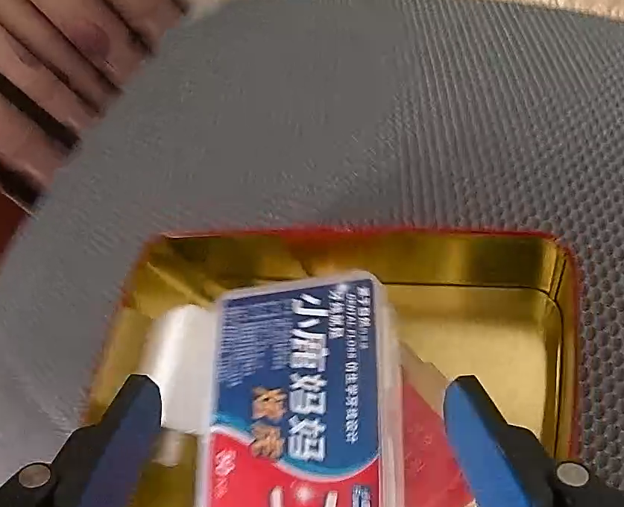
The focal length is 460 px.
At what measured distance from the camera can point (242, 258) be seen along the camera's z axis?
9.20 inches

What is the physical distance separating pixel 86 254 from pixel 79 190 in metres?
0.099

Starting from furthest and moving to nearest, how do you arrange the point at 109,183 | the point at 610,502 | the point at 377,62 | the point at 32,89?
the point at 32,89, the point at 109,183, the point at 377,62, the point at 610,502

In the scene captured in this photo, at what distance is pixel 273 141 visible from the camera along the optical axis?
0.328m

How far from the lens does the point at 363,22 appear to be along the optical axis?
14.30 inches

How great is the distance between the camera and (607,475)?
13.4 cm

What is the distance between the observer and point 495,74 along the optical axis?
0.265m

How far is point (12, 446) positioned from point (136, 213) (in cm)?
22.9

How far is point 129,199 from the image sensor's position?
38.0cm

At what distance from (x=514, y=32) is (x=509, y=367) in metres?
0.237

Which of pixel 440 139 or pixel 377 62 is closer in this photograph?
pixel 440 139

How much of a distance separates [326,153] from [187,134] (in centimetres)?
15.9

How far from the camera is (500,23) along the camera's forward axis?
28.9 cm

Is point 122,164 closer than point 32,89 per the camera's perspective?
Yes

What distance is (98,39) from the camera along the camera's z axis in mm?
634

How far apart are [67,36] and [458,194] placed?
66.4cm

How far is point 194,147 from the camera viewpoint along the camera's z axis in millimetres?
374

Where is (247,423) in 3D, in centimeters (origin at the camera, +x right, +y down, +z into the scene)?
(-2.3, 6.0, 15.3)

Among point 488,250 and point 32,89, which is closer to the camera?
point 488,250

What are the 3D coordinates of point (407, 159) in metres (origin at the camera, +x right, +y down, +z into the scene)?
(0.056, -0.055, 0.262)

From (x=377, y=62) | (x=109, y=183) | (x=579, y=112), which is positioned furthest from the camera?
(x=109, y=183)

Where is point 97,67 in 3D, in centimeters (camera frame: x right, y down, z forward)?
(-35.4, -30.9, 65.6)

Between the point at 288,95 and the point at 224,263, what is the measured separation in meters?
0.174
